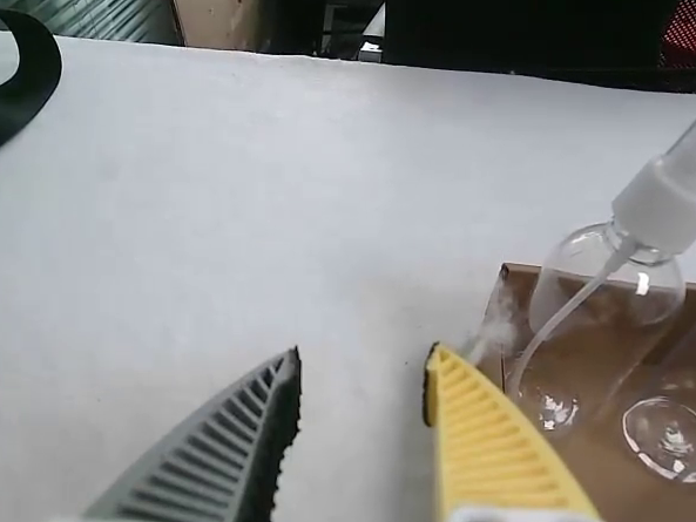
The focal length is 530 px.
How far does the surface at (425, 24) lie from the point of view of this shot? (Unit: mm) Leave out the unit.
593
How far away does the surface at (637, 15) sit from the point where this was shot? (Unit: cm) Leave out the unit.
52.6
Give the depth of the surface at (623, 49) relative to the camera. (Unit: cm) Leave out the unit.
54.9
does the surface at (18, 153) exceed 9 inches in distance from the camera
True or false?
True.
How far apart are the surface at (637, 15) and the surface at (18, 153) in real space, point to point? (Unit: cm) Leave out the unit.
56.6
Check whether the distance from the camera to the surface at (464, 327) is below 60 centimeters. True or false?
True.
